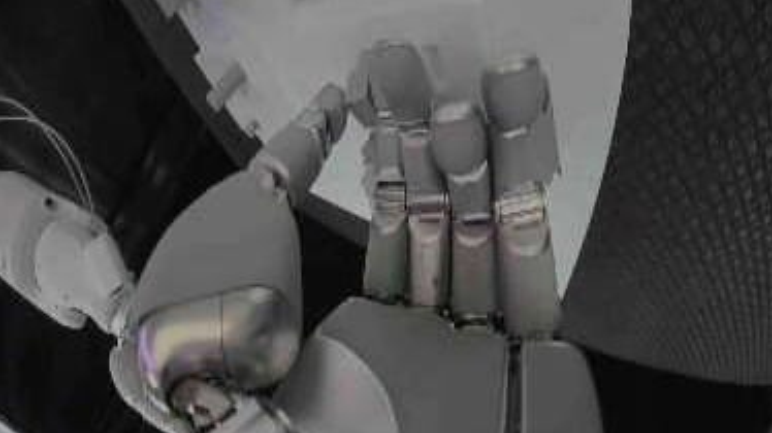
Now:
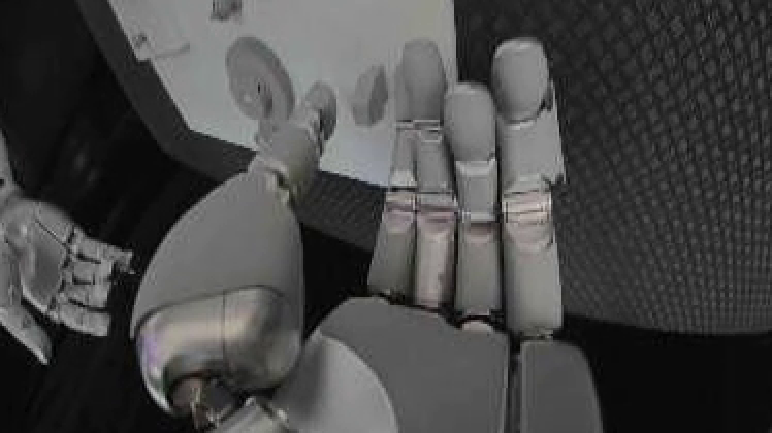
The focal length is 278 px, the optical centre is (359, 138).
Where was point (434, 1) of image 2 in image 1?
[579, 199]
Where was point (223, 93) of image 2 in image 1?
[346, 181]
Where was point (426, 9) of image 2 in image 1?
[571, 202]
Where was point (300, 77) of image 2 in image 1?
hidden
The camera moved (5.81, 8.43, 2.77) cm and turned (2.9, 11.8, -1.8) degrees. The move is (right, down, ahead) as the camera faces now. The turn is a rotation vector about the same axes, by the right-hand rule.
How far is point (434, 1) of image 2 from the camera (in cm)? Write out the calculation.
In image 1: (579, 199)
Lens distortion: too large to triangulate
Depth by eye ≈ 11.3 cm
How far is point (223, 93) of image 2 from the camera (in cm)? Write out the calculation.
In image 1: (346, 181)
Lens distortion: too large to triangulate
Depth by eye ≈ 25.1 cm
